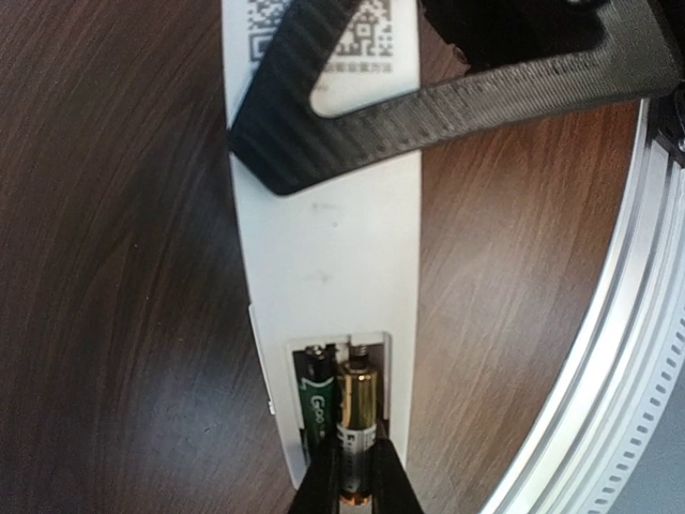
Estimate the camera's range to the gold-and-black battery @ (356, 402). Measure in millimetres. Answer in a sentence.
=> The depth of the gold-and-black battery @ (356, 402) is 84 mm.
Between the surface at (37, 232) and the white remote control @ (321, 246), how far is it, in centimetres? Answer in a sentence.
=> The white remote control @ (321, 246) and the surface at (37, 232) are 22.7 cm apart.
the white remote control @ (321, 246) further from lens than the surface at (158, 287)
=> Nope.
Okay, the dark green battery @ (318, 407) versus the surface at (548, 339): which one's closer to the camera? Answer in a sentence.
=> Of the two, the dark green battery @ (318, 407) and the surface at (548, 339), the one nearest the camera is the dark green battery @ (318, 407).
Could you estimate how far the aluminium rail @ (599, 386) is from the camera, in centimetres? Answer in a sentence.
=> The range from the camera to the aluminium rail @ (599, 386) is 19.6 cm.
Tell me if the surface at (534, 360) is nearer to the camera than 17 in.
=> Yep.
